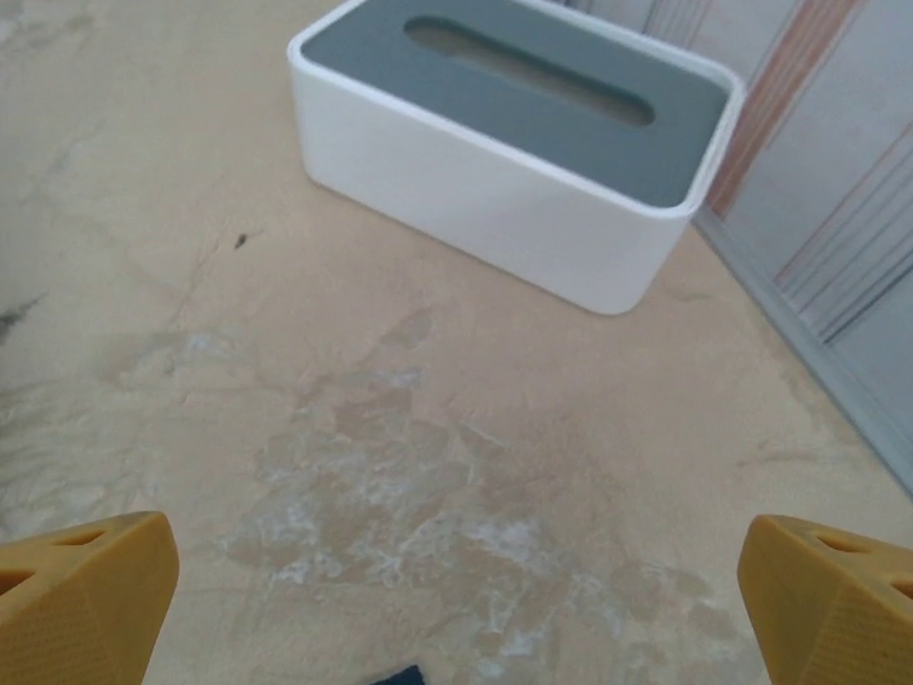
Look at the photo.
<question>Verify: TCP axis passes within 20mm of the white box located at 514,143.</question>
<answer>Nope</answer>
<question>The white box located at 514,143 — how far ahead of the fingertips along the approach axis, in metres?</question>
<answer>0.155</answer>
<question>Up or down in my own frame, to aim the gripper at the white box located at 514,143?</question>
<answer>up</answer>
